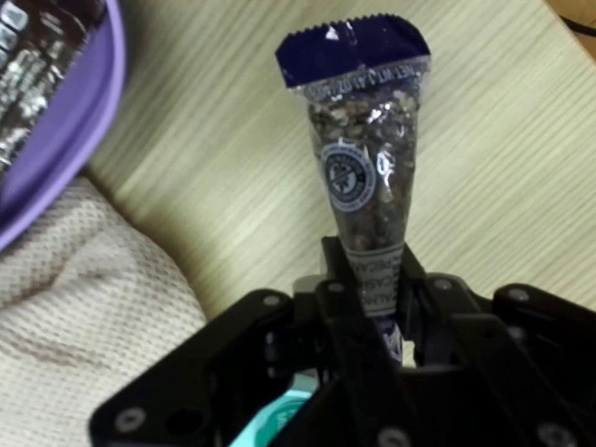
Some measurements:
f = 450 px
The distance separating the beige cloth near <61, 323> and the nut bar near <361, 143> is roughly 14.5 centimetres.
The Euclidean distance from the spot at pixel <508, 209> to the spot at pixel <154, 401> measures 20.8 centimetres.
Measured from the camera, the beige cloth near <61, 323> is 18.7 centimetres away.
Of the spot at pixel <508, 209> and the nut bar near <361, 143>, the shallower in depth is the nut bar near <361, 143>.
